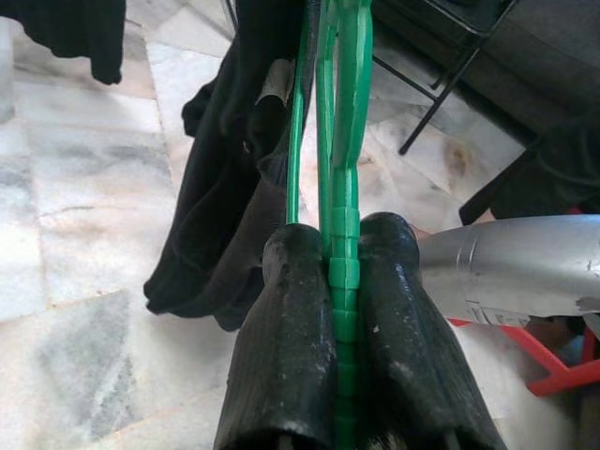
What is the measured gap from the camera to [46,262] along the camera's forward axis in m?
0.711

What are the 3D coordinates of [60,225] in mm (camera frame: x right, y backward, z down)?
(-489, -753, -2)

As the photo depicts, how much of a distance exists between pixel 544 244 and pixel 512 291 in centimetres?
4.7

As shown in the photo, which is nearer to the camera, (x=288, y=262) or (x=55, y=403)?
(x=288, y=262)

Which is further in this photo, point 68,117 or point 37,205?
point 68,117

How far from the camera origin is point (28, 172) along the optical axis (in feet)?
2.568

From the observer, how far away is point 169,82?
100.0cm

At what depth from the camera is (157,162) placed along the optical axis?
0.889 meters

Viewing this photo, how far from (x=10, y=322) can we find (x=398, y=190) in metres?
0.969

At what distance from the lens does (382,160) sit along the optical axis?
1148 millimetres

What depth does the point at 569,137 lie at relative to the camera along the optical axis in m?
0.624

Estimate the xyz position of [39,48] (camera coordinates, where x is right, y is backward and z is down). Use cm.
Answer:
(-64.6, -91.6, -44.2)

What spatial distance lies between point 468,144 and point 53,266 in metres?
1.340

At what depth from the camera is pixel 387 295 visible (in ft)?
0.214

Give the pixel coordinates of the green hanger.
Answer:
(342, 179)

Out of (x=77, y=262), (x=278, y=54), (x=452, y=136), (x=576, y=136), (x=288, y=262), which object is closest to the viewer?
(x=288, y=262)

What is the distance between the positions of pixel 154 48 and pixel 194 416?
3.087 feet

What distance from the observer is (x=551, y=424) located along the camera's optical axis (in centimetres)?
94.8
